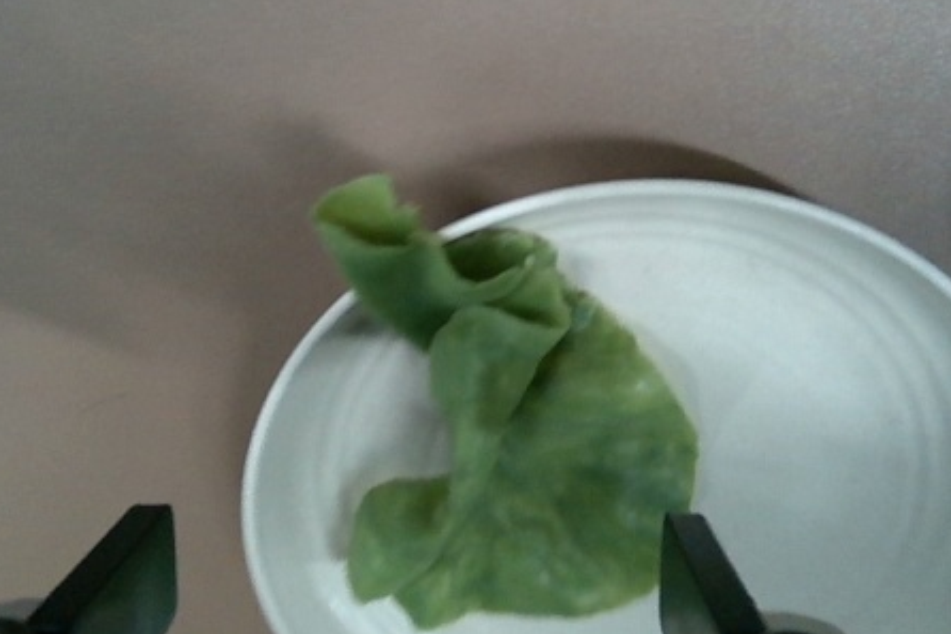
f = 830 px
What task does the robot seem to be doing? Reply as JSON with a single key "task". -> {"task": "picking up a green leafy item from a plate or placing it there"}
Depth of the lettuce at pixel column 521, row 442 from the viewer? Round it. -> 0.20 metres
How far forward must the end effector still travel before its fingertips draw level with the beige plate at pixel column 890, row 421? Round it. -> 0.04 metres
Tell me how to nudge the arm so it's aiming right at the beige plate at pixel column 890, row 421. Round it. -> right by 0.11 metres and up by 0.01 metres
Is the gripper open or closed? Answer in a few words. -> It is open.
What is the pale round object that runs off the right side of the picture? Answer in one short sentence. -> It is a plate.
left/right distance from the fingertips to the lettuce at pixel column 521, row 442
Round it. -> right by 0.02 metres
